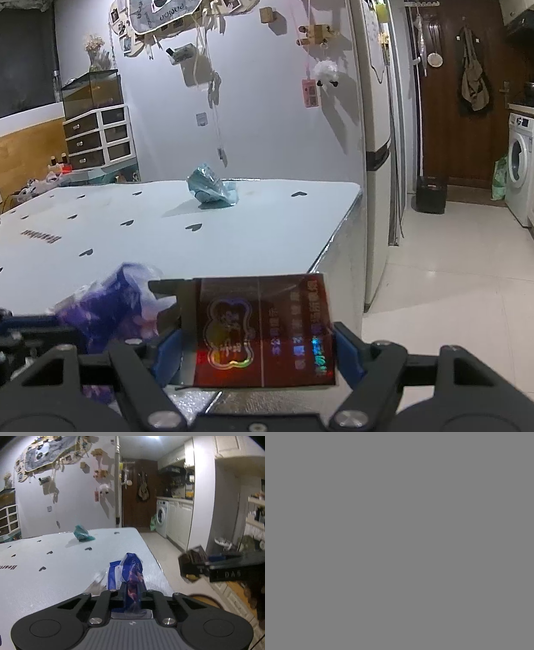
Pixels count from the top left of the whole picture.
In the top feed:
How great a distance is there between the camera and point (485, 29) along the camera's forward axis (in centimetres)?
208.9

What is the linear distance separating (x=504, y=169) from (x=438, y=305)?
1884 mm

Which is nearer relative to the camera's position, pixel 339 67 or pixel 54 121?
pixel 339 67

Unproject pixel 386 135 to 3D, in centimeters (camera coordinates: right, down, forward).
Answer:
(51.6, -36.2, 129.4)

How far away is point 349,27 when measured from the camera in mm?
924

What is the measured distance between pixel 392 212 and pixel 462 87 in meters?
1.737

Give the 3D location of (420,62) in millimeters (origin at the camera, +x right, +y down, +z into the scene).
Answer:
(1372, -1424, 2391)

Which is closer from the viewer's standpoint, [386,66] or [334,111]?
[334,111]

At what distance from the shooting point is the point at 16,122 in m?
1.371

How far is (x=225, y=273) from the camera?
337 millimetres

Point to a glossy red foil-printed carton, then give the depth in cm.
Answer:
(263, 331), 11.5 cm

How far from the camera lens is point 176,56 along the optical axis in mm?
1198

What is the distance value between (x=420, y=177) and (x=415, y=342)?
1.761 m

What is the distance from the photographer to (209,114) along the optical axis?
130.1 cm

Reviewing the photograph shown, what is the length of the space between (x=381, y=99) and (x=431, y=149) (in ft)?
6.409

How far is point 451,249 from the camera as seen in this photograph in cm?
176.0

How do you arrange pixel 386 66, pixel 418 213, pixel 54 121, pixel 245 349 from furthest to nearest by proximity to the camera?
1. pixel 418 213
2. pixel 54 121
3. pixel 386 66
4. pixel 245 349

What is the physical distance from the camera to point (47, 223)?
0.665m
